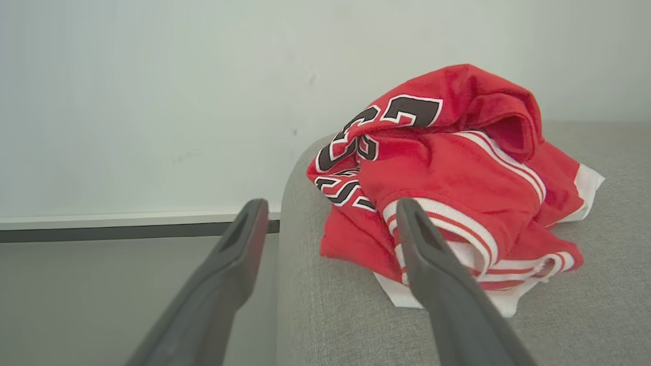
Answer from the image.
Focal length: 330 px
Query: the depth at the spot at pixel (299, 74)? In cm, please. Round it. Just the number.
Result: 52
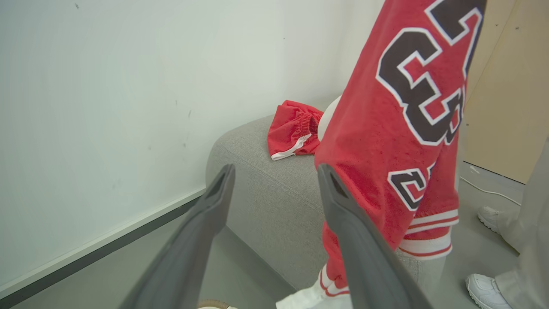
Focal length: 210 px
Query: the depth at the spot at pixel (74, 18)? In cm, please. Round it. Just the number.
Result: 34
